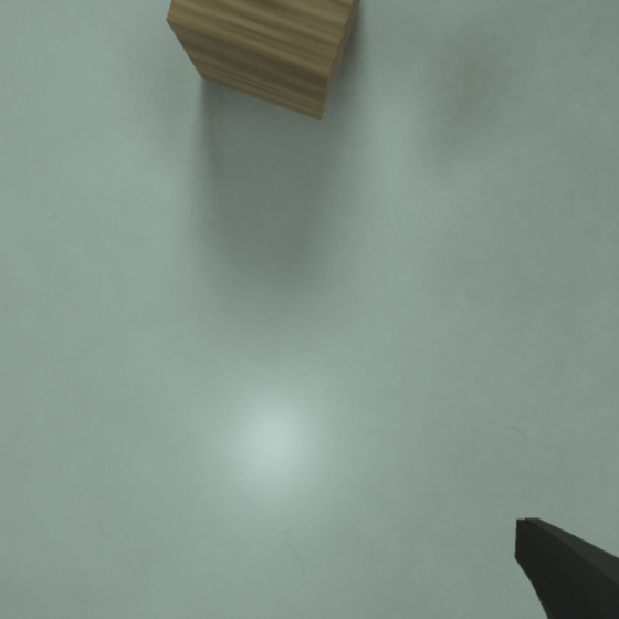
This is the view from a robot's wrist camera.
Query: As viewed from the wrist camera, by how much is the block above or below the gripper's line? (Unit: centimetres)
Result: up: 12.8 cm
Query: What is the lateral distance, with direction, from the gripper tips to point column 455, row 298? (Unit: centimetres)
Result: right: 8.9 cm
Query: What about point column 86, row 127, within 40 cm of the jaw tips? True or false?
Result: true
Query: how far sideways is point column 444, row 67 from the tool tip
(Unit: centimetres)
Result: right: 7.8 cm
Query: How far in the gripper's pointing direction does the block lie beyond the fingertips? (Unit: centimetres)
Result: approx. 10.3 cm
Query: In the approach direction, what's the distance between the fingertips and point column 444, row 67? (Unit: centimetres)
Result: approx. 16.6 cm
